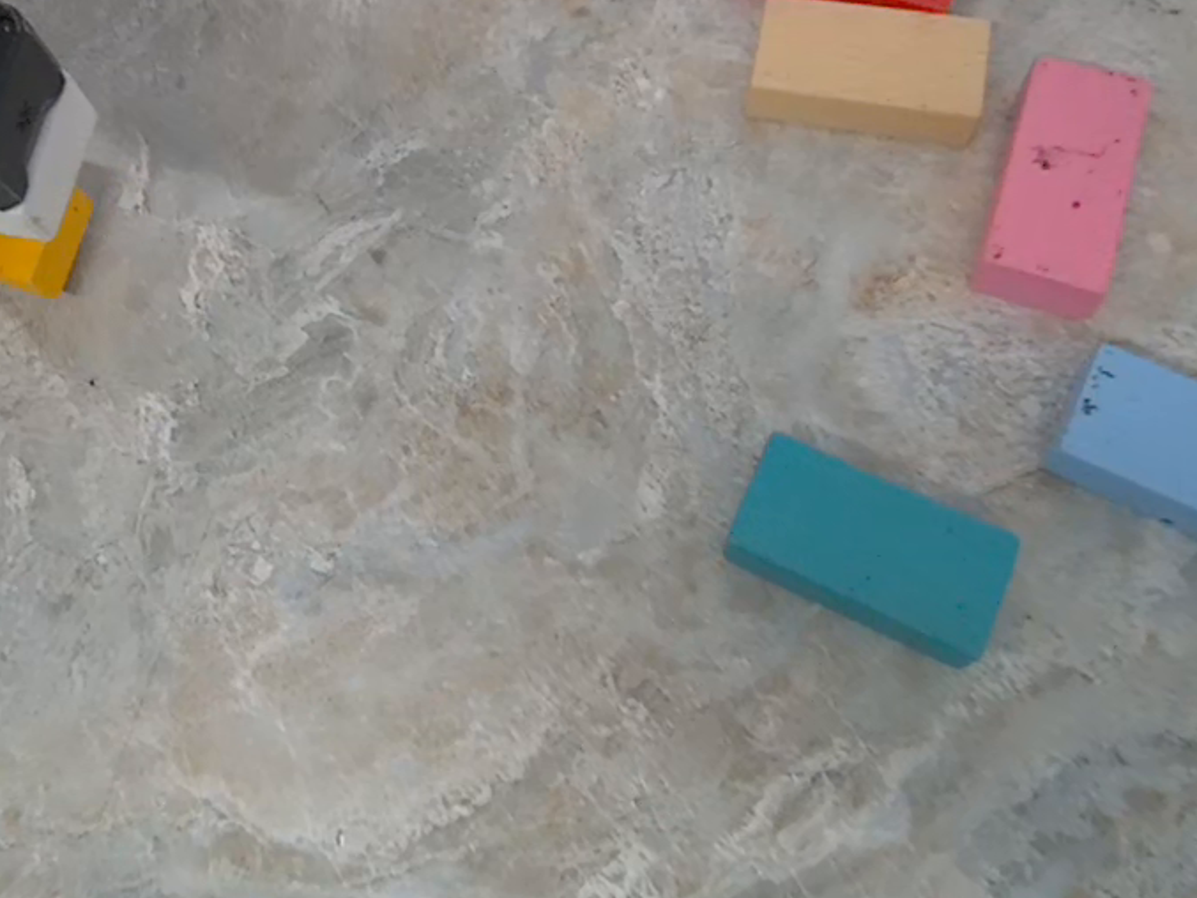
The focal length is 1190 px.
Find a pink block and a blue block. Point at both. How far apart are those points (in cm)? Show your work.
Pink block: at (1075, 136), depth: about 30.6 cm
Blue block: at (840, 534), depth: about 28.0 cm
Offset in the image plane: about 11.7 cm
Depth offset = 30.6 - 28.0 = 2.6 cm
Total distance = sqrt(offset in the image plane^2 + depth offset^2) = sqrt(11.7^2 + 2.6^2) = 12.0 cm
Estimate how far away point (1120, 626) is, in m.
0.277
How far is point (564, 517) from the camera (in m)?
0.304
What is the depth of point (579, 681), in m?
0.289
